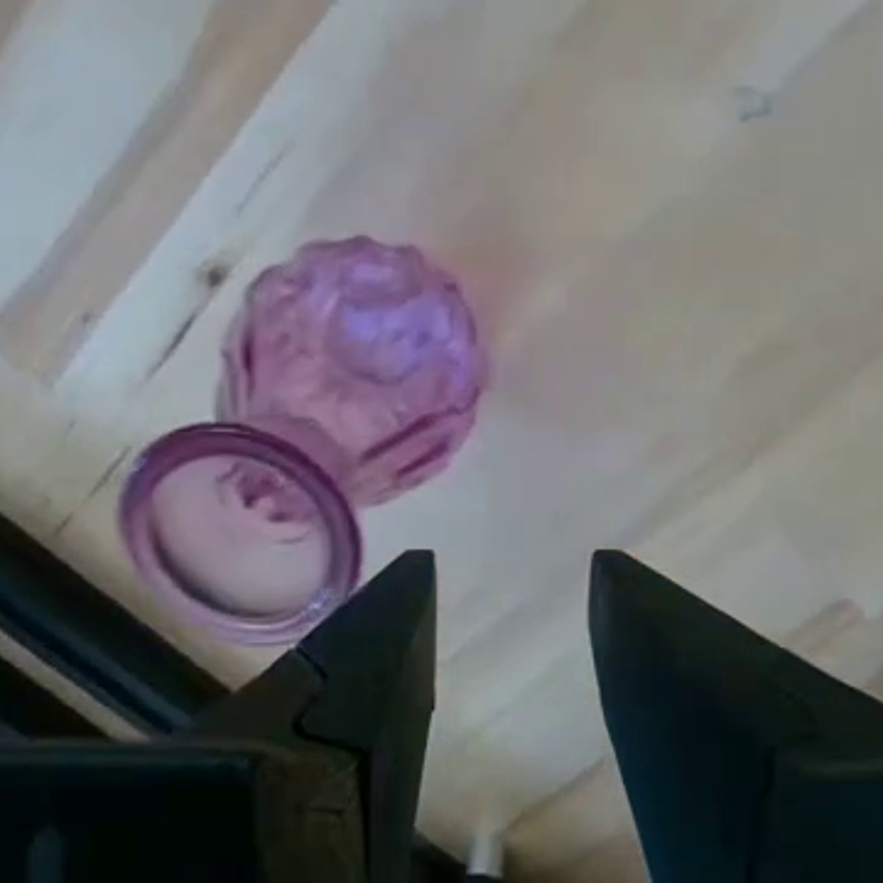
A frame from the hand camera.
how much up/down does the arm need to go, in the tool frame, to face the pink vase straight on
Use millimetres.
up 15
how much do we shift the wrist sideways to center the fingers on the pink vase
Use millimetres.
left 29
How far to go forward till I'm level with the pink vase? Use millimetres.
49
